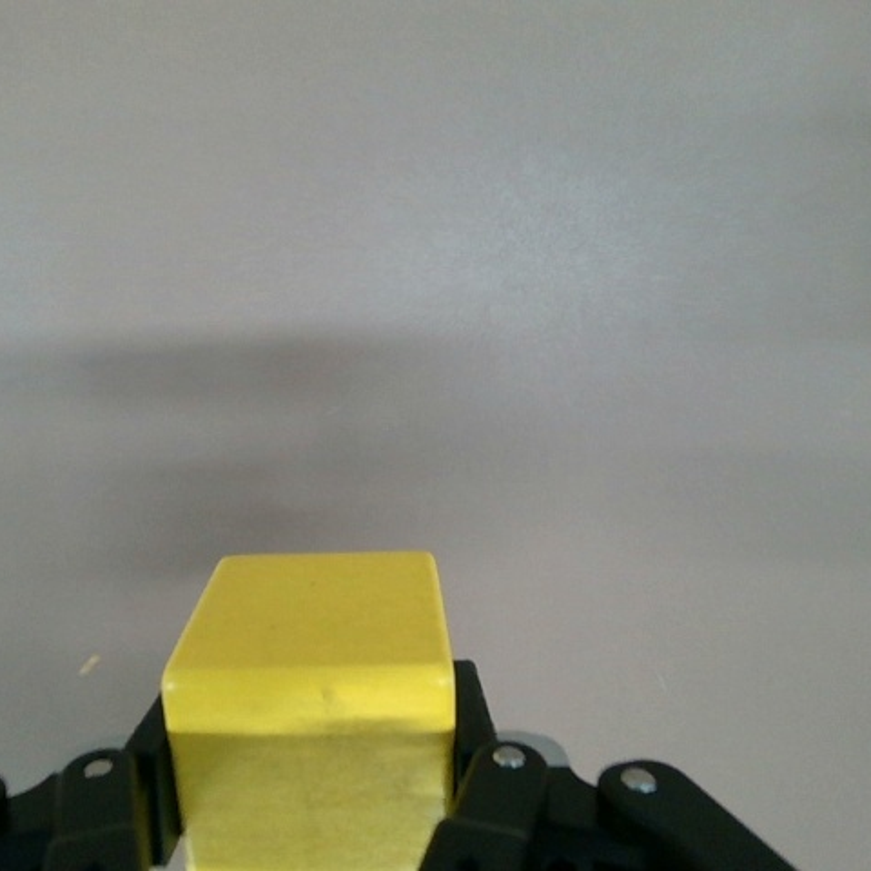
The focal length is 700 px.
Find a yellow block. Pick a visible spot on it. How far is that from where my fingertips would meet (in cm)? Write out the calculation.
Where the fingertips would meet: at (324, 694), depth ≈ 16.4 cm
Yellow block: at (307, 690), depth ≈ 11.9 cm
Ahead = object depth − fingertip depth = 11.9 − 16.4 = -4.5 cm
Right of the fingertips ≈ 0.0 cm
Down from the fingertips ≈ -1.7 cm
Total distance = √(ahead² + right² + down²) = √((-4.5)² + 0.0² + (-1.7)²) = 4.8 cm
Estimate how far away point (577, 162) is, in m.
0.32
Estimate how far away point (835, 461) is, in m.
0.34
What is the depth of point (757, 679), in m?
0.37
